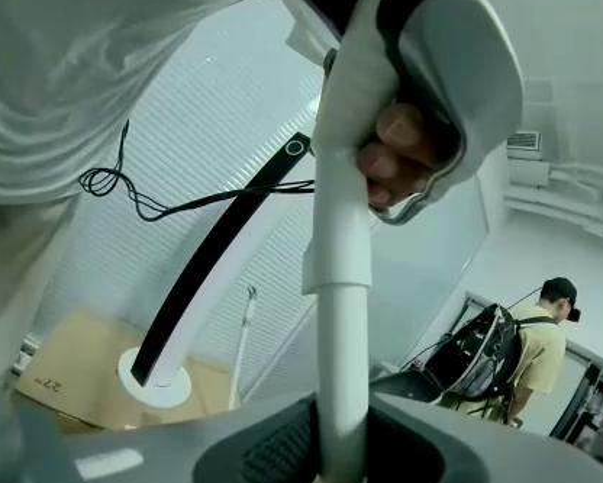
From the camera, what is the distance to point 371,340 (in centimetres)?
130.9

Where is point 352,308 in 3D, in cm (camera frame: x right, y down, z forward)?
(2.1, 2.7, 8.4)

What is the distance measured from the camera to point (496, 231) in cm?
176.5

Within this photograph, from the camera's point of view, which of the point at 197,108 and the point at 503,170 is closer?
the point at 197,108

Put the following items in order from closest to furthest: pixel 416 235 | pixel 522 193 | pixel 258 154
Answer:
pixel 258 154 < pixel 416 235 < pixel 522 193

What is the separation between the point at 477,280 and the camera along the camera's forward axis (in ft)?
5.663

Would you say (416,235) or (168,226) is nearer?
(168,226)

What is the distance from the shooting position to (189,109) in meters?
0.704

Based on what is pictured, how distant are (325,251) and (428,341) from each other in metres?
2.153

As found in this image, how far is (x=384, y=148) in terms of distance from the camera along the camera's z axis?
95mm

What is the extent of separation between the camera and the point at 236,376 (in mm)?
532

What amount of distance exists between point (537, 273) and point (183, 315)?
258.0 centimetres

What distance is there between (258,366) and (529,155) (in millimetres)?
2837

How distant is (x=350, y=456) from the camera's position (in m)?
0.066

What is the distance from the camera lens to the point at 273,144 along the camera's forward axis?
33.68 inches

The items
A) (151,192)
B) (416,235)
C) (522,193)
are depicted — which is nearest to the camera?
(151,192)

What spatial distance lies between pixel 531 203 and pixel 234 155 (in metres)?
2.556

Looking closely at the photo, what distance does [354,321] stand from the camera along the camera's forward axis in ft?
0.271

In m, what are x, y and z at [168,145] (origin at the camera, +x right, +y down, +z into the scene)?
(-0.451, -0.332, 0.703)

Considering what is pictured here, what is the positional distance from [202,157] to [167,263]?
0.389m

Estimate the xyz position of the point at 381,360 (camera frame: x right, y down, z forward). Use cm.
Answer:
(59.7, 90.0, 142.3)

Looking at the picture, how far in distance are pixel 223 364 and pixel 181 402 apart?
14.55 inches

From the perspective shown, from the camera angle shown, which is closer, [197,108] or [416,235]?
[197,108]
